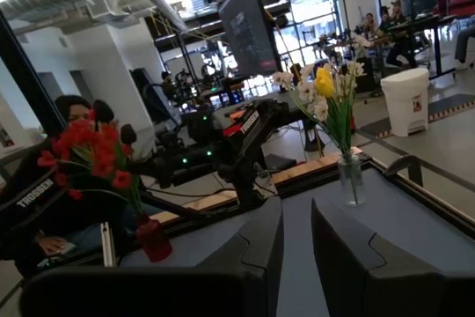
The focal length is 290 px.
Question: Which one is physically bigger: the white waste bin, or the red vase located at (152,239)?
Answer: white waste bin

Question: The red vase located at (152,239) and the white waste bin located at (405,84): distance? Answer in metres. Just the number.
Answer: 2.81

Question: Tell me which of the white waste bin and the red vase located at (152,239) is more distant from the lens.
Answer: white waste bin

